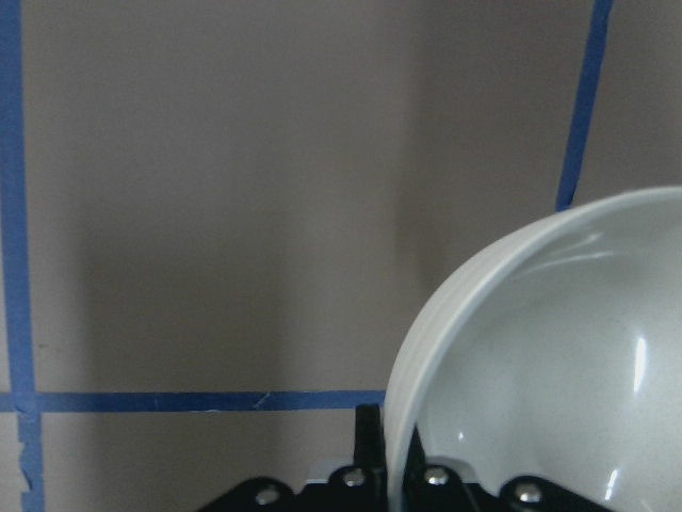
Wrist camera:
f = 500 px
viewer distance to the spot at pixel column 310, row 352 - 0.247 m
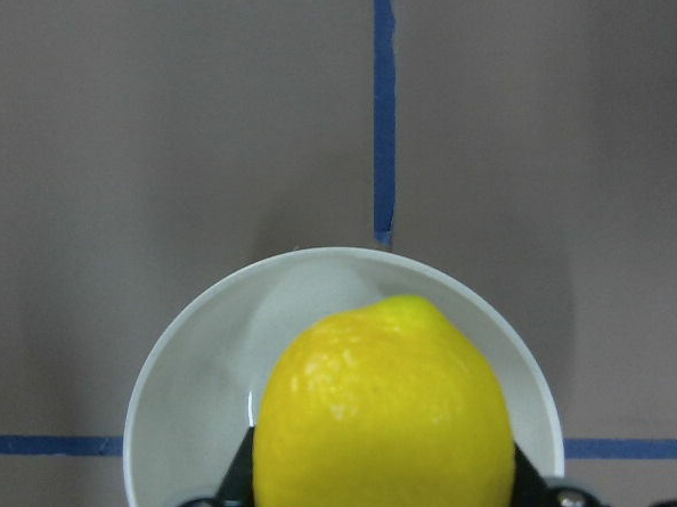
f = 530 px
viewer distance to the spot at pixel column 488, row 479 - 0.133 m
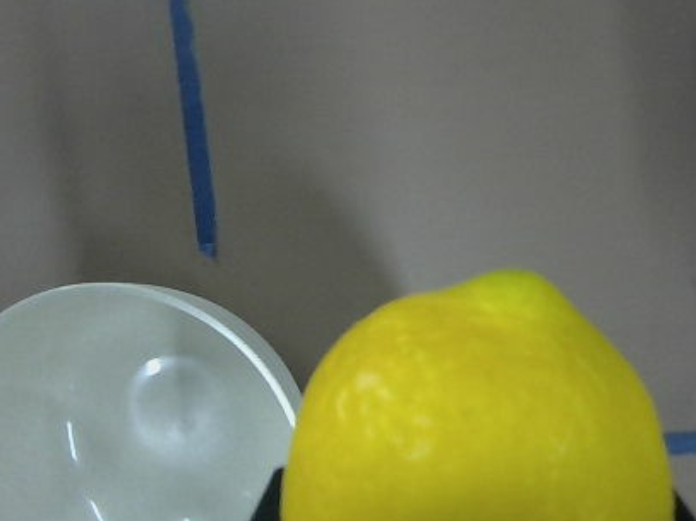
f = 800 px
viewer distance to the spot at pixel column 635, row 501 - 0.136 m
